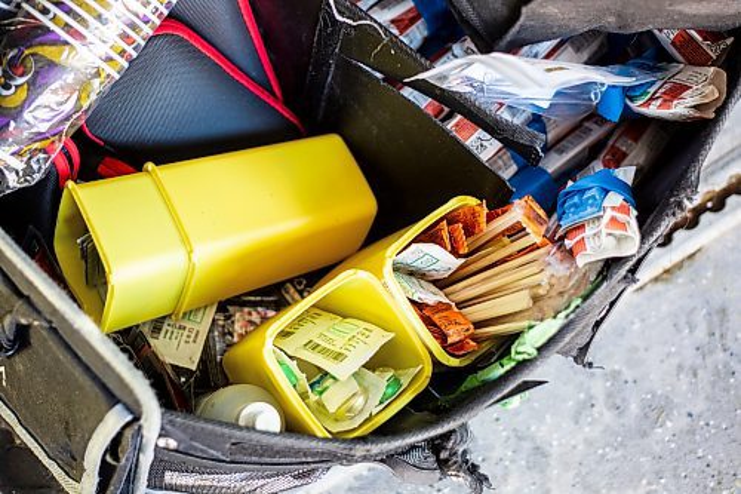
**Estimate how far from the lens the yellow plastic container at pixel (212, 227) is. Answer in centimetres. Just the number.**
97.5

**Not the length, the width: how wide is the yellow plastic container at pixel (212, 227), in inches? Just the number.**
3.4

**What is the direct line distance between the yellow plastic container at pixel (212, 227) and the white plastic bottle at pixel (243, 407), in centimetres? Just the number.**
12.2

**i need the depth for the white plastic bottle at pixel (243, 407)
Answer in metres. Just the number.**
0.912

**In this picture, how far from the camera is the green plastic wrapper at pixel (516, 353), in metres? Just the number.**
0.929

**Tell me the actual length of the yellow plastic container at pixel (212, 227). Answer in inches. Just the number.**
7.6

